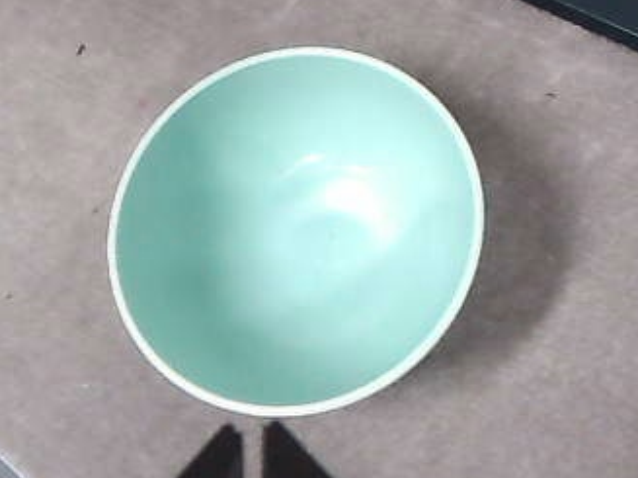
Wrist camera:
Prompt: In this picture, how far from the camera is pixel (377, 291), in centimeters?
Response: Approximately 31.3 centimeters

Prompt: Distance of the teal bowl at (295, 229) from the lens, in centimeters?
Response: Approximately 33.0 centimeters

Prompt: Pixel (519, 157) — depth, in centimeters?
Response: Approximately 32.1 centimeters

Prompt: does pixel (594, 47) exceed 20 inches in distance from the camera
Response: No

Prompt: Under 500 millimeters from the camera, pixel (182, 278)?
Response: Yes

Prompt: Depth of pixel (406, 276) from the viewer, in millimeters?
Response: Approximately 309 millimeters

